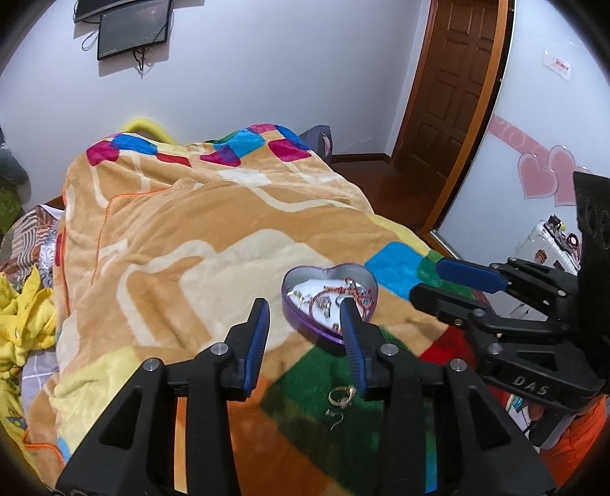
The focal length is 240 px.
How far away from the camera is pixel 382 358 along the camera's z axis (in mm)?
70

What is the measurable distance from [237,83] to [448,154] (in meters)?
1.601

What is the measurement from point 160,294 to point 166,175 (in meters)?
0.349

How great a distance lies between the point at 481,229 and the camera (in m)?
0.951

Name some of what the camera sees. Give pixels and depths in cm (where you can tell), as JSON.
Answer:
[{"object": "small gold ring", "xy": [342, 395]}, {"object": "purple heart-shaped metal tin", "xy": [305, 324], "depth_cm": 20.6}, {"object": "plush patchwork blanket", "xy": [183, 237], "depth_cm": 28.0}]

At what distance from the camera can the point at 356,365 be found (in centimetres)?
7.4

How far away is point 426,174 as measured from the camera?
5.816 ft

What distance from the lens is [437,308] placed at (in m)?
0.117

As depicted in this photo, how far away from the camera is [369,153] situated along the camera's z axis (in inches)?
80.78

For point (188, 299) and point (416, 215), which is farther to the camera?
point (416, 215)

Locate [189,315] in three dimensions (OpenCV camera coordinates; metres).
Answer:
(-0.122, 0.073, 0.217)

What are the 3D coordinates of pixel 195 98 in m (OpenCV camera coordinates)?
(-0.626, -0.840, 1.033)

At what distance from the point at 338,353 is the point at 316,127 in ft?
4.855

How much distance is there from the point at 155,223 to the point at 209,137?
1216 millimetres

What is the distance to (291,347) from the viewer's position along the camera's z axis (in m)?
0.210

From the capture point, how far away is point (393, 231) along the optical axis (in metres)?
0.362

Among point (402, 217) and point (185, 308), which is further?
point (402, 217)

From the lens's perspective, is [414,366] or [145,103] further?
[145,103]
